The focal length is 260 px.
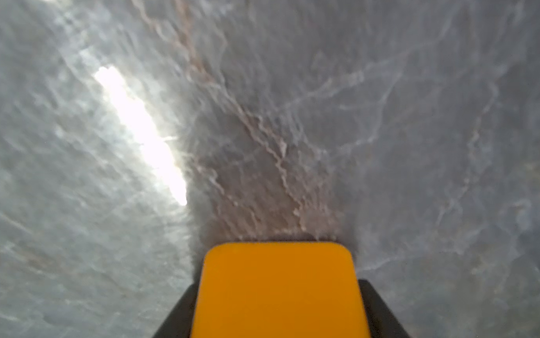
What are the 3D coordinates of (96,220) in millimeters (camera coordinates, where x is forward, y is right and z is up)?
(77, -50, -13)

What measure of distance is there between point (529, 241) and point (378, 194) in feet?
0.23

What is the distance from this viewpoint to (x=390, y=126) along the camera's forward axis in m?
0.06

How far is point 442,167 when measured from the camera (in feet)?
0.24

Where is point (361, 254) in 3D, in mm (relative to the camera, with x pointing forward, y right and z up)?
(96, 32, -28)

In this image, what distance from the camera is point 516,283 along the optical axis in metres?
0.12

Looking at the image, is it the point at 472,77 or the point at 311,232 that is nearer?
the point at 472,77

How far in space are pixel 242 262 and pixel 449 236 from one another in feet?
0.23

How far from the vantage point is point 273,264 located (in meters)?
0.08

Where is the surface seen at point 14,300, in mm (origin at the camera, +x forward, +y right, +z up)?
(99, -92, -44)

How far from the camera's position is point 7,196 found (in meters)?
0.07

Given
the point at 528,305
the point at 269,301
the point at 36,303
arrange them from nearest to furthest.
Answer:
the point at 269,301 → the point at 36,303 → the point at 528,305

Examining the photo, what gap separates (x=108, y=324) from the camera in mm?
114

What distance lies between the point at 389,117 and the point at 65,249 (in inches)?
3.98

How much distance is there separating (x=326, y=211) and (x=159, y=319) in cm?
5.8

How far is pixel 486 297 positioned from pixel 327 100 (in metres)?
0.12

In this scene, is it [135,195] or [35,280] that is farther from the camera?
[35,280]

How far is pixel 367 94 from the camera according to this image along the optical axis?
0.06 metres

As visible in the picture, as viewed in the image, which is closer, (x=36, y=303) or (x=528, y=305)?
(x=36, y=303)

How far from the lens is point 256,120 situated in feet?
0.20

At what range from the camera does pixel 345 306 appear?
0.243 feet

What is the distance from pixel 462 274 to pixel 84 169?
0.445 ft

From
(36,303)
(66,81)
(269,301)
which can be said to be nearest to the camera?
(66,81)
